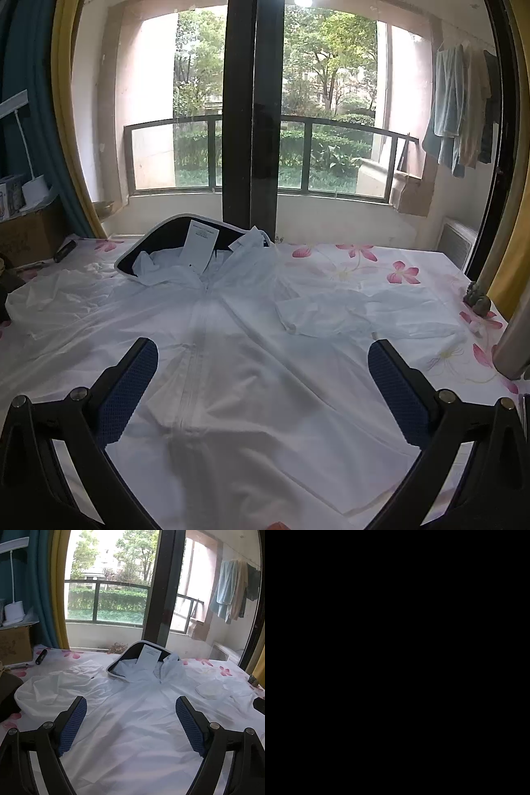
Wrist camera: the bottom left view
At what distance from the camera does the black marker at column 41, row 657 appear? Round it. 16 inches
Which is the closer of the two, the paper tag at column 149, row 657 or the large white zip-front jacket at column 133, row 715? The large white zip-front jacket
Guess how far point column 183, row 653 is from the lens. Round it. 85 inches
From the camera's point of view, which is nearer: point column 78, row 751 or point column 135, row 556? Point column 78, row 751
